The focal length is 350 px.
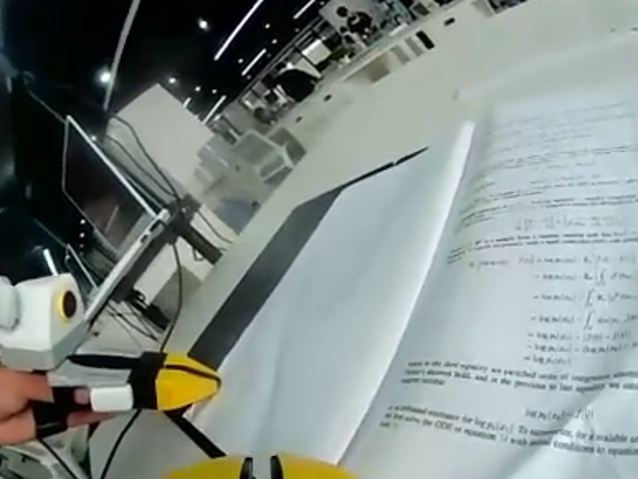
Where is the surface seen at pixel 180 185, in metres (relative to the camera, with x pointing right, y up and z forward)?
(-1.683, 0.720, 4.108)

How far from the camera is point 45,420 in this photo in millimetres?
189

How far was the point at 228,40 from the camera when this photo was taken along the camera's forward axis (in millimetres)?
4573

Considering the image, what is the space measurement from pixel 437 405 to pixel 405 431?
0.015 m

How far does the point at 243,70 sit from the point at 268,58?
43.0 cm

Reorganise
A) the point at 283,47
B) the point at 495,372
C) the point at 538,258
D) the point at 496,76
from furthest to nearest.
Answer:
the point at 283,47
the point at 496,76
the point at 538,258
the point at 495,372

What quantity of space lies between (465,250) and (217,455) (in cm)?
18.9

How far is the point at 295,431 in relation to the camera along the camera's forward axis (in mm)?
148

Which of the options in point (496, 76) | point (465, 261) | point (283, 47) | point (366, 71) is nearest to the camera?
point (465, 261)

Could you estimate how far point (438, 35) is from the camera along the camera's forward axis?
6.185 feet

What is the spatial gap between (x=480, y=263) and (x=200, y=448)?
21.0 cm

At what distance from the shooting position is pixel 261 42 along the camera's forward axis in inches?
186.79

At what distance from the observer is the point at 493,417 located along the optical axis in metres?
0.091

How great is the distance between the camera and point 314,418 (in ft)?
0.483

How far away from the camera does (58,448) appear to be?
97.0 centimetres

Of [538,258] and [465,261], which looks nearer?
[538,258]

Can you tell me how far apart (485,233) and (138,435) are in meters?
0.354

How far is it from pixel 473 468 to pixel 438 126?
34.4cm

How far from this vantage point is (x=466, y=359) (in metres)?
0.117

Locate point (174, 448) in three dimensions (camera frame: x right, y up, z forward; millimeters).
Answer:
(-109, -161, 218)

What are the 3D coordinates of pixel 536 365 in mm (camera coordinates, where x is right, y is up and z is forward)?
(74, -36, 94)

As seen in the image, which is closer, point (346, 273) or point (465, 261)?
point (465, 261)

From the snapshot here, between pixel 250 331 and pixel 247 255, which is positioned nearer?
pixel 250 331
